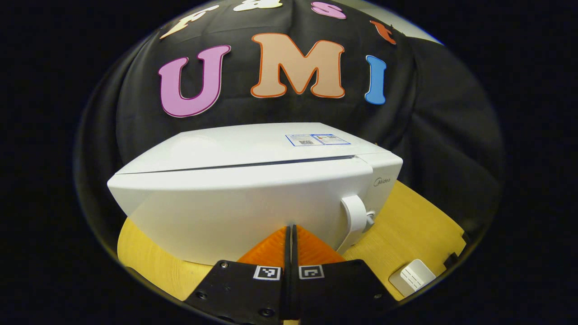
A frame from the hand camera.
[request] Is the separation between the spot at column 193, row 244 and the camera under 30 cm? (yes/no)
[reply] yes
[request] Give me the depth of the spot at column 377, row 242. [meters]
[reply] Around 0.252 m.
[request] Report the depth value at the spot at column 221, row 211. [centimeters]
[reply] It's about 10.8 cm away.
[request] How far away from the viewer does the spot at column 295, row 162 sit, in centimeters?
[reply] About 13.0 cm from the camera.
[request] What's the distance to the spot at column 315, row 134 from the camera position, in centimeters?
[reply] 23.1 cm or so.
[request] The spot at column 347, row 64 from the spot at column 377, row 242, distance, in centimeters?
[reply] About 69.0 cm apart.
